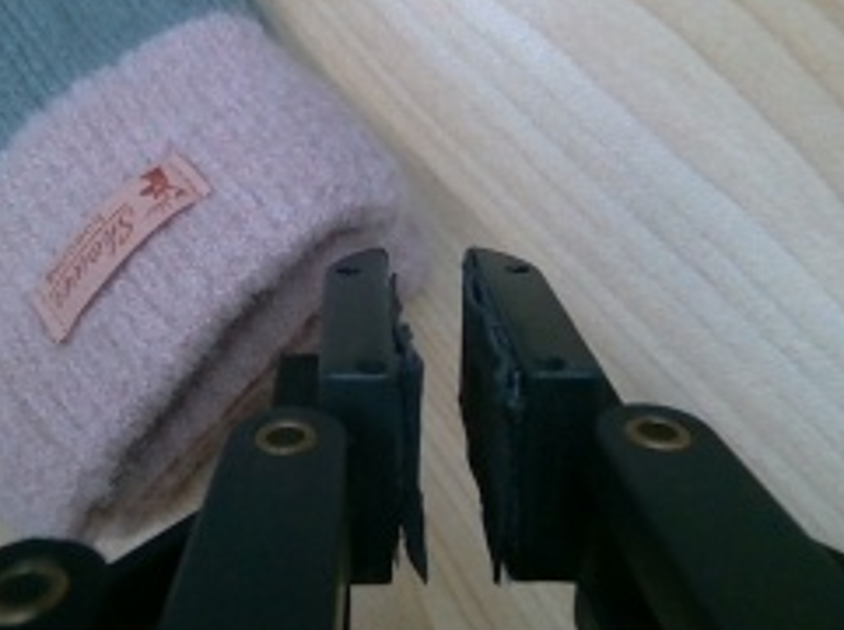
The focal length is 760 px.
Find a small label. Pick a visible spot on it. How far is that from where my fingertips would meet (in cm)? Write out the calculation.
Where the fingertips would meet: at (423, 303), depth ≈ 11.2 cm
Small label: at (169, 187), depth ≈ 13.0 cm
Ahead = object depth − fingertip depth = 13.0 − 11.2 = 1.8 cm
Right of the fingertips ≈ -4.2 cm
Down from the fingertips ≈ -1.9 cm
Straight-line distance = √(ahead² + right² + down²) = √(1.8² + (-4.2)² + (-1.9)²) = 4.9 cm
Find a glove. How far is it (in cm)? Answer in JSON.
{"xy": [15, 57], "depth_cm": 15.4}
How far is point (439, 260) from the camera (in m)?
0.15
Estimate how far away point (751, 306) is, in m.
0.14
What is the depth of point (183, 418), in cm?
11.9
